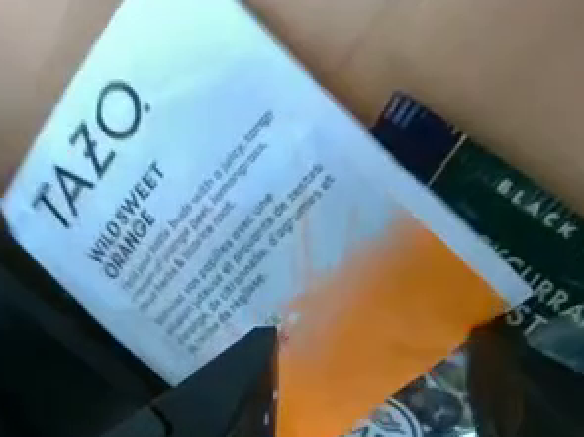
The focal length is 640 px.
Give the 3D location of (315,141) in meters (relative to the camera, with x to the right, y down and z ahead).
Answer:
(0.004, -0.013, 0.107)

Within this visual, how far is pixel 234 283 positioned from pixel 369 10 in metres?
0.053

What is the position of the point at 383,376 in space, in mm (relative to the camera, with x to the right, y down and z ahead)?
(17, 29, 117)

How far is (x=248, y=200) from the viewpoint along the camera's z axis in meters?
0.114

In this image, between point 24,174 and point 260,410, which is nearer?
point 260,410

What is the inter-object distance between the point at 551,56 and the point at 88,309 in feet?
0.329

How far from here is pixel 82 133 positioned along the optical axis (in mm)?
122

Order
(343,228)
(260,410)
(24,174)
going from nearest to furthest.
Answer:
1. (260,410)
2. (343,228)
3. (24,174)

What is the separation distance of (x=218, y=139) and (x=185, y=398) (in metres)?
0.052

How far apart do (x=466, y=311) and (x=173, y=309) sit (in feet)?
0.184

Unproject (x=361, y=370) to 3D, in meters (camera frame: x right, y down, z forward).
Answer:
(0.013, 0.028, 0.118)

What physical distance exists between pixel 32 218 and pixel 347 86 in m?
0.072

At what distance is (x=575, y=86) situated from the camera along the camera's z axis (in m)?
0.095

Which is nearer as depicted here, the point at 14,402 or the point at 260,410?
the point at 260,410

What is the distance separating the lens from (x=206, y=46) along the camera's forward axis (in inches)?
4.31

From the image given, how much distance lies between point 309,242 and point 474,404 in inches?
1.50

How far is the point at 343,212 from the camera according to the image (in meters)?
0.109

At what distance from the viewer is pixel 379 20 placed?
100 mm

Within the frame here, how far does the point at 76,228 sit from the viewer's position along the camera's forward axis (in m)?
0.129

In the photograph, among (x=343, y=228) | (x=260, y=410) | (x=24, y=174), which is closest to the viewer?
(x=260, y=410)

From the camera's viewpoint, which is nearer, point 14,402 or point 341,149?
point 341,149

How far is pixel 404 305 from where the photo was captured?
111 millimetres

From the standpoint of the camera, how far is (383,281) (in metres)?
0.111
